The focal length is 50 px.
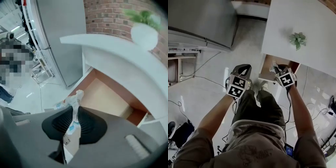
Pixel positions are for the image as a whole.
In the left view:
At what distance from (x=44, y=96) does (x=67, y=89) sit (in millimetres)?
470

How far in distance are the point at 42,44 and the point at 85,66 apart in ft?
1.416

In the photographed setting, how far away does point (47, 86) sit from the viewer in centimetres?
87.3

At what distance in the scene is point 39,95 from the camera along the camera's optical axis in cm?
73.8

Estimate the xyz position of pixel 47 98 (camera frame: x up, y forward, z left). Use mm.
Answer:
(-268, 723, 644)

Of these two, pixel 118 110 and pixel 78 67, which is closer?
pixel 118 110

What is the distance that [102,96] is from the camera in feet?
0.810

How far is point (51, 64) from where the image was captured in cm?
44.8

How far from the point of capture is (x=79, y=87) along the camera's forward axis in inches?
8.93

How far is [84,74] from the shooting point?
0.213 m

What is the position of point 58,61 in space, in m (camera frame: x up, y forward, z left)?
(0.242, 0.464, 0.271)

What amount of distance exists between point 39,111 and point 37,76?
1020mm

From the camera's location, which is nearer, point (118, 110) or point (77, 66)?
point (118, 110)

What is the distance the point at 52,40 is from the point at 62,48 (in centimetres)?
12.5

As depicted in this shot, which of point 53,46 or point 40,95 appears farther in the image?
point 40,95

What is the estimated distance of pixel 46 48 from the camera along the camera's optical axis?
291 millimetres

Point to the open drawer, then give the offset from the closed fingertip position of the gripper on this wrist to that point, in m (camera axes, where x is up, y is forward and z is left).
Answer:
(106, 97), offset (-0.016, 0.134, -0.137)

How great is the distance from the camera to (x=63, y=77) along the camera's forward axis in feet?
2.156
